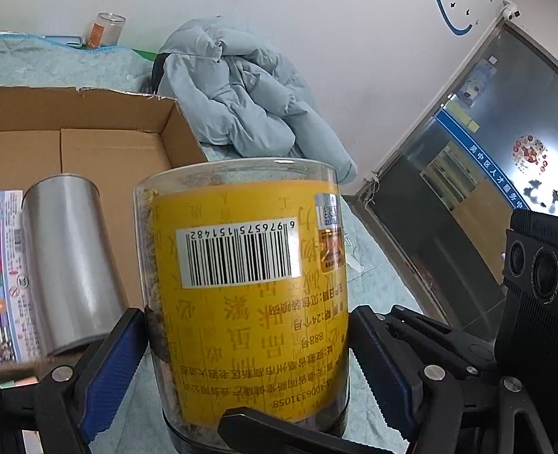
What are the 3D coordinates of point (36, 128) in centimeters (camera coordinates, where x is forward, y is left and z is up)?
(31.2, 33.8, 14.1)

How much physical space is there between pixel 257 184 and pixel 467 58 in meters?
2.464

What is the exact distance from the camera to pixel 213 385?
0.089m

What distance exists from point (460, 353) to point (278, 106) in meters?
0.522

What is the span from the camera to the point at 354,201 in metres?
2.443

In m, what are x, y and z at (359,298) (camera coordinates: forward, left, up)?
(0.500, -0.139, -0.121)

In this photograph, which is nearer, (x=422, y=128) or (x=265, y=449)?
(x=265, y=449)

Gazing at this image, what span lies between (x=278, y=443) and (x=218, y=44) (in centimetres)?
55.7

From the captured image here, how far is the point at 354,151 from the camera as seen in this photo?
192.3 centimetres

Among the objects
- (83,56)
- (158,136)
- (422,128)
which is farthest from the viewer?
(422,128)

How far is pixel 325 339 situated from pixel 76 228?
0.206 meters

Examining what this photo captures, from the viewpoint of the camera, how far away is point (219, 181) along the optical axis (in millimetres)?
96

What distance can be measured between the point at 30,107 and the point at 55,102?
0.037 meters

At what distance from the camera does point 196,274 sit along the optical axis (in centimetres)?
9.4

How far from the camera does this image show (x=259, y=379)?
0.295 feet

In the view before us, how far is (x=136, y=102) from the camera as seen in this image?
15.21 inches

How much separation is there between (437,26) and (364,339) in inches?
73.65

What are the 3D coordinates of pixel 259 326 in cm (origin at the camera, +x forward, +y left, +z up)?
(9.3, 0.6, -3.1)

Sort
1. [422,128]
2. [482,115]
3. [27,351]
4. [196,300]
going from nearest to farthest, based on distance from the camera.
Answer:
1. [196,300]
2. [27,351]
3. [482,115]
4. [422,128]

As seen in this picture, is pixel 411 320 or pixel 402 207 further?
pixel 402 207

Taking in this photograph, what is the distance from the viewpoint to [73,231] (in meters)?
0.200

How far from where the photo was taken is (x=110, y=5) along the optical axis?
0.546m

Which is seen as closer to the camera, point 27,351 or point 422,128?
point 27,351
